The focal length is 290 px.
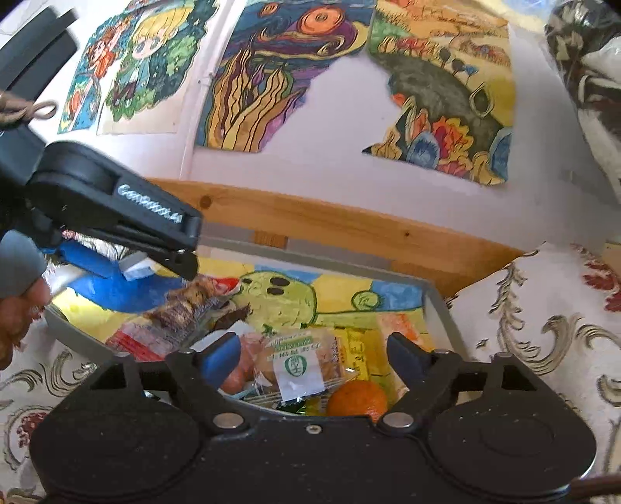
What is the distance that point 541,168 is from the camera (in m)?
0.354

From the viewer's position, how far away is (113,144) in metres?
0.475

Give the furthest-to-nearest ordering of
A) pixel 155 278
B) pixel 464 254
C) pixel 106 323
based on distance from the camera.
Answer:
pixel 464 254, pixel 155 278, pixel 106 323

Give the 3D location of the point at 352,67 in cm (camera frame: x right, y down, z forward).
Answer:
(6.1, -32.0, 38.4)

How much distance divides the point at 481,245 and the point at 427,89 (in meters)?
0.257

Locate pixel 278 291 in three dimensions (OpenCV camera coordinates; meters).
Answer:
(-0.042, 0.029, 0.336)

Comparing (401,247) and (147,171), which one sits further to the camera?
(147,171)

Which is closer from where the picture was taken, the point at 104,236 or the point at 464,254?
the point at 104,236

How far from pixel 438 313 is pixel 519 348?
105 mm

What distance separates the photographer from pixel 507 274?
0.854ft

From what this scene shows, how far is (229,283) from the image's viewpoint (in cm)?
28.4

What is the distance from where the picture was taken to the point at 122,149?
47.3 centimetres

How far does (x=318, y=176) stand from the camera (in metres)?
0.426

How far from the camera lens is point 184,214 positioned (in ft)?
0.404

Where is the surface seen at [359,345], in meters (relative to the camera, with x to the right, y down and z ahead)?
(0.037, 0.065, 0.232)

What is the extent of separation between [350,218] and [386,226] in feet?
0.155

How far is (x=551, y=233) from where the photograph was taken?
0.369 m

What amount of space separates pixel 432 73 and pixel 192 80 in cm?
42.3

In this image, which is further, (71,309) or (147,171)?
(147,171)

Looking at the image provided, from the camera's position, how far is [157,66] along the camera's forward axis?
1.410 feet

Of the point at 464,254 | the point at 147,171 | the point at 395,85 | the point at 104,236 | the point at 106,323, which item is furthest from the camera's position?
the point at 147,171

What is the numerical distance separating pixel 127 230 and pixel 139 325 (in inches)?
4.76

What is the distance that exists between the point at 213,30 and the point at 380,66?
0.338m
